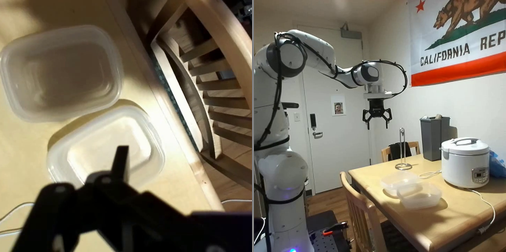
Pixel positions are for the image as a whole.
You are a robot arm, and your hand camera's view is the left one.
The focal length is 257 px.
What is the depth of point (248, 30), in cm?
58.0
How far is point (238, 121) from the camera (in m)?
0.579
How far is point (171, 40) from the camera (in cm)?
71.5
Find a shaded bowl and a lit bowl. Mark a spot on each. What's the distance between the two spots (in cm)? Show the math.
Shaded bowl: pixel (62, 75), depth ~ 51.7 cm
Lit bowl: pixel (96, 147), depth ~ 55.1 cm
Offset across the image ~ 16.0 cm
Depth offset = 55.1 - 51.7 = 3.4 cm
Distance = sqrt(offset across the image**2 + depth offset**2) = sqrt(16.0**2 + 3.4**2) = 16.4 cm
